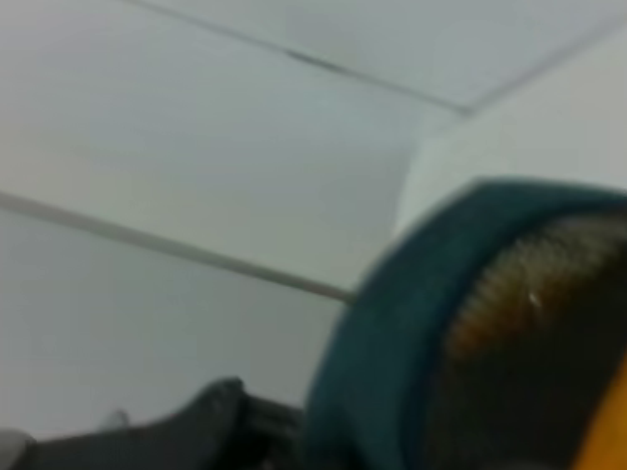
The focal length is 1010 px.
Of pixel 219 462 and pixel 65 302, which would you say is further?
pixel 65 302

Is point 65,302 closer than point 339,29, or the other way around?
point 339,29

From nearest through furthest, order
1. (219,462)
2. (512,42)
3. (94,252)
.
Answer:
(219,462), (512,42), (94,252)

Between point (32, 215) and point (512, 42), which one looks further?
point (32, 215)

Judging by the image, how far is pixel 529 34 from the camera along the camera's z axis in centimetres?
62.6

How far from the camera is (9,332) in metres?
1.259

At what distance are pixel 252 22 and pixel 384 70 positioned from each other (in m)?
0.100

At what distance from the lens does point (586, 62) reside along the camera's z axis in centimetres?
65.7

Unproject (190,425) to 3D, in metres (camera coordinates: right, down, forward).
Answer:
(-0.039, 0.061, 0.323)

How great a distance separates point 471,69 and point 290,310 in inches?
26.64

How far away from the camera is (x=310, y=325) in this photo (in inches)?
51.89

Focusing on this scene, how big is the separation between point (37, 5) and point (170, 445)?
45.0 centimetres

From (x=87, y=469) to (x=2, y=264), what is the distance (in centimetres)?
97.5

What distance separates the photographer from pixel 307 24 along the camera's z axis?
644 mm

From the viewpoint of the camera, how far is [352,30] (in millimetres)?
644

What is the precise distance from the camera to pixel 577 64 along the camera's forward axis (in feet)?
2.178

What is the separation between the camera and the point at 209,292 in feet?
4.223

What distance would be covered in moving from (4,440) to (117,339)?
3.018ft

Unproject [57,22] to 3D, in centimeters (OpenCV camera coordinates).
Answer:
(-17.7, -14.7, 70.5)

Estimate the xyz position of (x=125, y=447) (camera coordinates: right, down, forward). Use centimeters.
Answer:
(-6.2, 7.0, 33.1)

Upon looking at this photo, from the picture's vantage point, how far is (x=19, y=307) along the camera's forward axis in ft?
4.131

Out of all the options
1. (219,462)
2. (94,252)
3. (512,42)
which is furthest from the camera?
(94,252)

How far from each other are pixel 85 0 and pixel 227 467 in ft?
1.432
